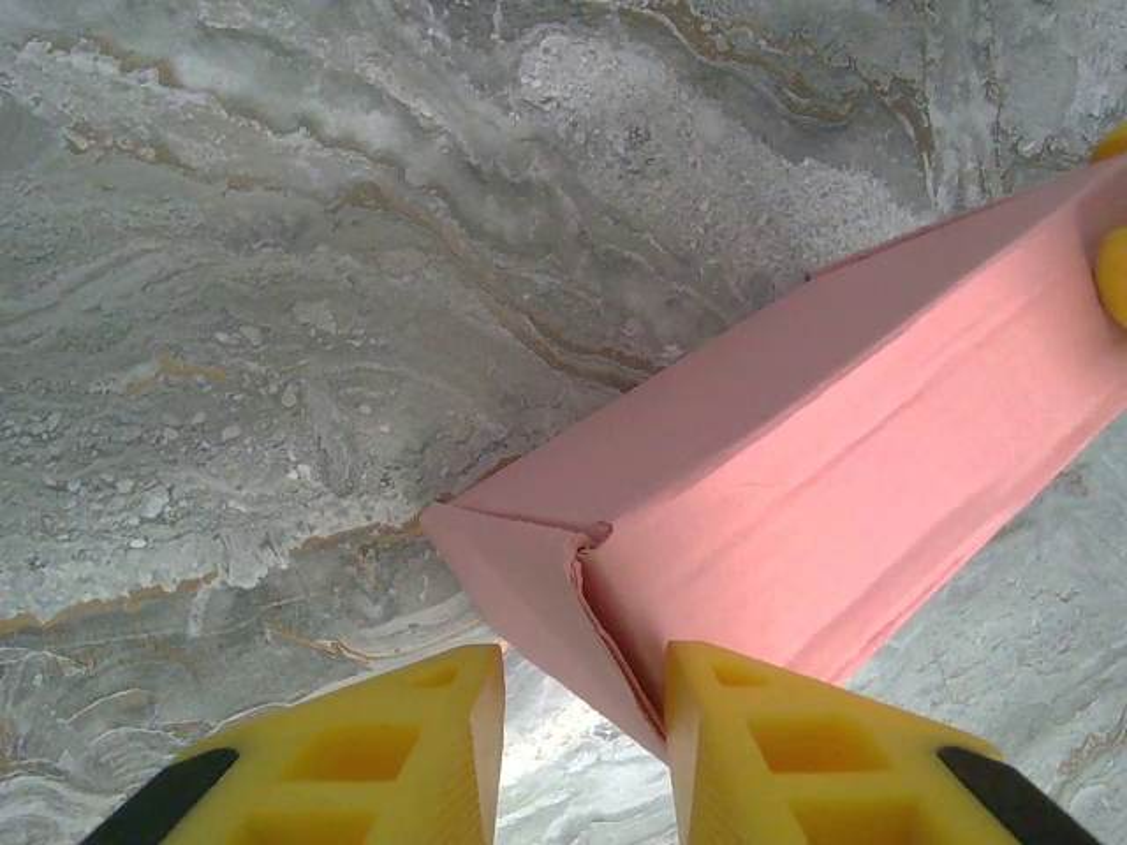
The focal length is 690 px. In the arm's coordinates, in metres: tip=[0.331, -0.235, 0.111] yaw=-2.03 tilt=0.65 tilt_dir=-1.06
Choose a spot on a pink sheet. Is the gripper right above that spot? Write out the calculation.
Pink sheet: pixel (772, 500)
Spot straight below the gripper: (435, 583)
Gap right in the picture ≈ 0.030 m
Gap up in the picture ≈ 0.024 m
Picture right, in the arm's axes = (cos(yaw), sin(yaw)) = (cos(-2.03), sin(-2.03)) = (-0.443, -0.896)
Picture up, in the arm's axes = (-sin(yaw), cos(yaw)) = (0.896, -0.443)
Move = gap right · picture right + gap up · picture up = 0.030 · (-0.443, -0.896) + 0.024 · (0.896, -0.443) = (0.008, -0.038) m
New position = tip + move = (0.331, -0.235) + (0.008, -0.038) = (0.339, -0.273) m
Length of the move = √(0.008² + (-0.038)²) = 0.039 m
Lined up (within 0.02 m)? 0.039 ≥ 0.02, so no
